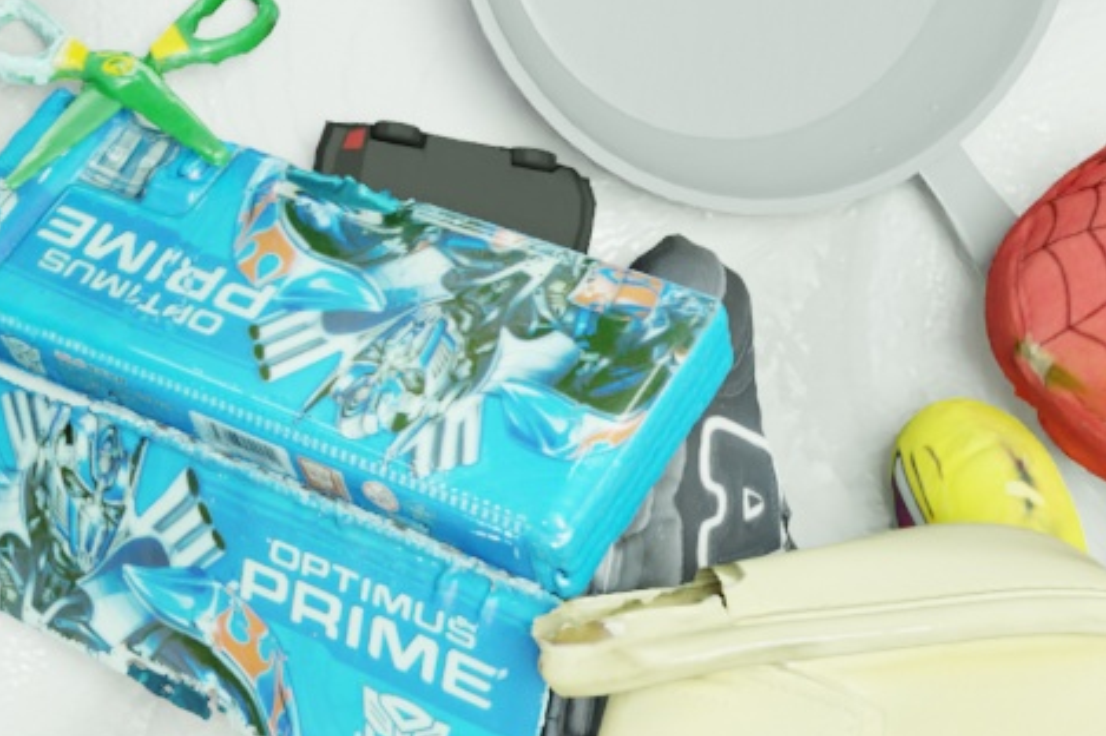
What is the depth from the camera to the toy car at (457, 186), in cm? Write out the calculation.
Edges: (321, 130), (594, 211)
Actual size parallel to the image plane ≈ 9.1 cm
Size in the image = √((594 − 321)² + (211 − 130)²) = 285 px
Focal length ≈ 2160 px
Distance = focal length × actual size / size in the image = 2160 × 9.1 / 285 = 69.0 cm
